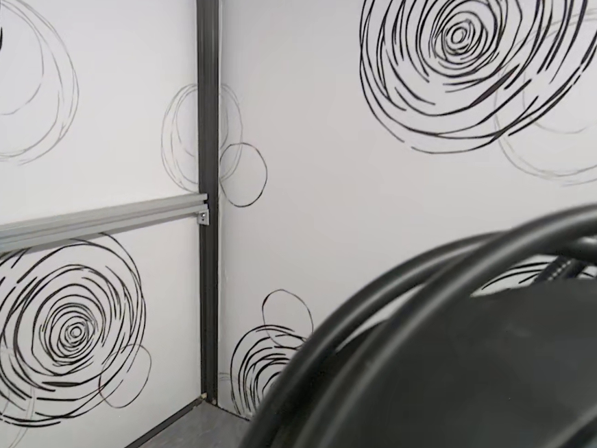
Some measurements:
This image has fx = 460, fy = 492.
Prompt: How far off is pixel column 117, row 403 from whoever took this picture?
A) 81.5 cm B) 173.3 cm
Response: A) 81.5 cm

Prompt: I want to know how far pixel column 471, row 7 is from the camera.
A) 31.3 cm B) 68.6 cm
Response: B) 68.6 cm

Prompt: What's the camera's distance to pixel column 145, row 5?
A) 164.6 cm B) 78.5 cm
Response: B) 78.5 cm

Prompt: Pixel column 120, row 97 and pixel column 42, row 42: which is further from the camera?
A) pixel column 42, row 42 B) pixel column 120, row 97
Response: B) pixel column 120, row 97

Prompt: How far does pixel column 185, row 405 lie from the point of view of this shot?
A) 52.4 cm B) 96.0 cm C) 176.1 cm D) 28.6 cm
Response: B) 96.0 cm

